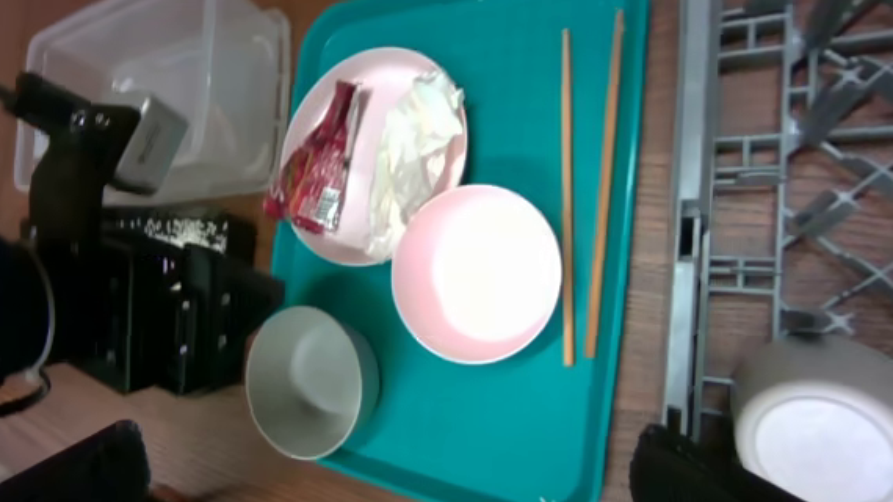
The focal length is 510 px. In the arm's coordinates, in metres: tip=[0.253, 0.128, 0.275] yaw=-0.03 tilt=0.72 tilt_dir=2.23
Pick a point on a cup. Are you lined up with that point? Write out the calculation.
Cup: at (818, 440)
Going straight down, the gripper lands at: (593, 358)
Error right in the image ~ 0.095 m
Error up in the image ~ -0.020 m
Image right, in the arm's axes = (cos(yaw), sin(yaw)) = (cos(-0.03), sin(-0.03)) = (1.000, -0.030)
Image up, in the arm's axes = (-sin(yaw), cos(yaw)) = (0.030, 1.000)
Move = error right * image right + error up * image up = 0.095 * (1.000, -0.030) + (-0.020) * (0.030, 1.000) = (0.094, -0.023) m
Goal = tip + move = (0.253, 0.128) + (0.094, -0.023) = (0.347, 0.105) m
Distance to move = sqrt(0.094**2 + (-0.023)**2) = 0.097 m
Lined up (within 0.02 m)? 0.097 >= 0.02, so no
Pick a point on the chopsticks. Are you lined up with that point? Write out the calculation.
Chopsticks: at (605, 189)
Going straight down, the gripper lands at: (593, 358)
Error right in the image ~ 0.011 m
Error up in the image ~ 0.113 m
Image right, in the arm's axes = (cos(yaw), sin(yaw)) = (cos(-0.03), sin(-0.03)) = (1.000, -0.030)
Image up, in the arm's axes = (-sin(yaw), cos(yaw)) = (0.030, 1.000)
Move = error right * image right + error up * image up = 0.011 * (1.000, -0.030) + 0.113 * (0.030, 1.000) = (0.014, 0.113) m
Goal = tip + move = (0.253, 0.128) + (0.014, 0.113) = (0.267, 0.241) m
Distance to move = sqrt(0.014**2 + 0.113**2) = 0.114 m
Lined up (within 0.02 m)? 0.114 >= 0.02, so no
